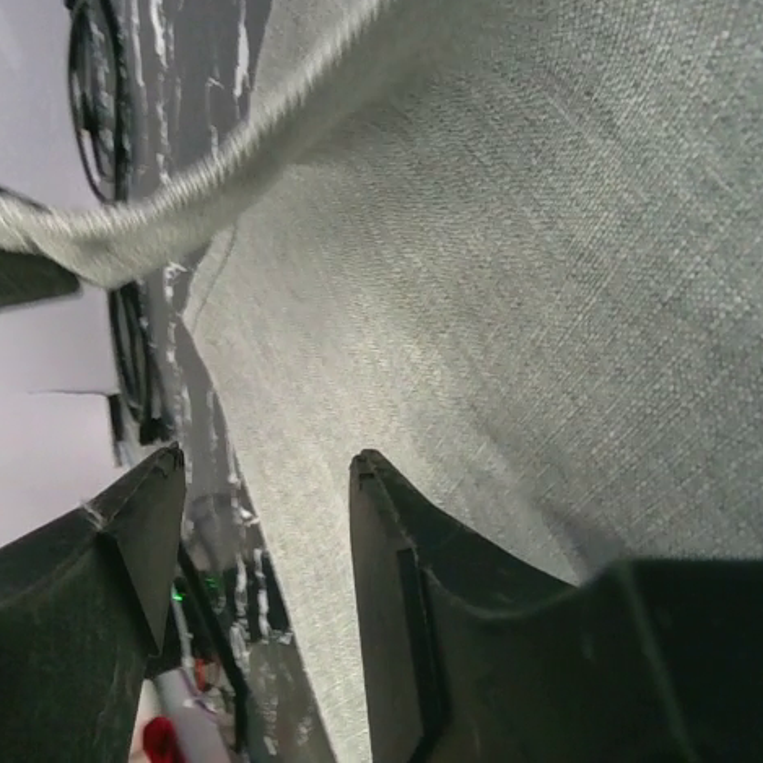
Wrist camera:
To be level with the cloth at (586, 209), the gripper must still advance 0.7 in.
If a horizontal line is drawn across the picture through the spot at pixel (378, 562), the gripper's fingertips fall above it.
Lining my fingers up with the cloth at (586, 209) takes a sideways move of 2.3 in right.
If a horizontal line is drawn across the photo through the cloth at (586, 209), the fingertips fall below it.
